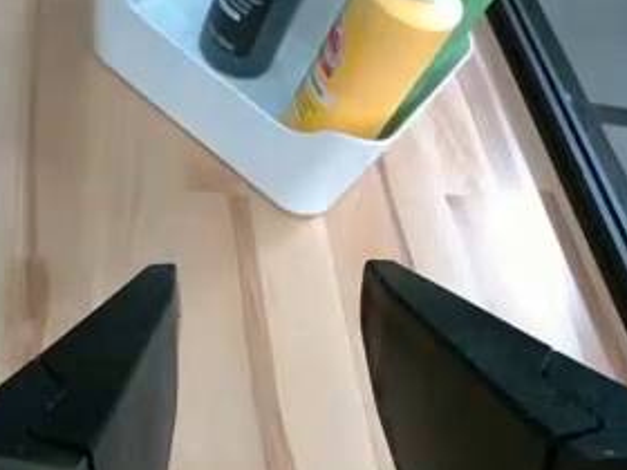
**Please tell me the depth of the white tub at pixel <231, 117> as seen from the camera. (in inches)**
Roughly 15.1 in

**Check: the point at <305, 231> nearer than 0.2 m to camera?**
No

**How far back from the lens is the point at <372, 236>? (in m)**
Roughly 0.434 m

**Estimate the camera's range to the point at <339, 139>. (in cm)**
Roughly 35.7 cm

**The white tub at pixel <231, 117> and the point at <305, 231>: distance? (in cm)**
Roughly 7.8 cm

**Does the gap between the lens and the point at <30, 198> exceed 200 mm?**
Yes

